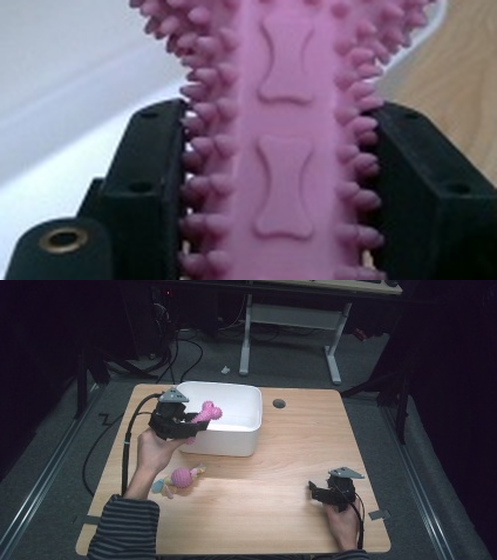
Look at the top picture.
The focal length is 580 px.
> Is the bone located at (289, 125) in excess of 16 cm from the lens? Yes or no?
no
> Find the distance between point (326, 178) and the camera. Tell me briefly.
The distance between the lens and point (326, 178) is 8.7 cm.
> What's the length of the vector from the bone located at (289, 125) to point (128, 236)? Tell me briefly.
Measured point to point, the bone located at (289, 125) and point (128, 236) are 3.0 cm apart.
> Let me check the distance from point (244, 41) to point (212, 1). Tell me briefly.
A straight line from point (244, 41) to point (212, 1) would be 0.9 cm long.
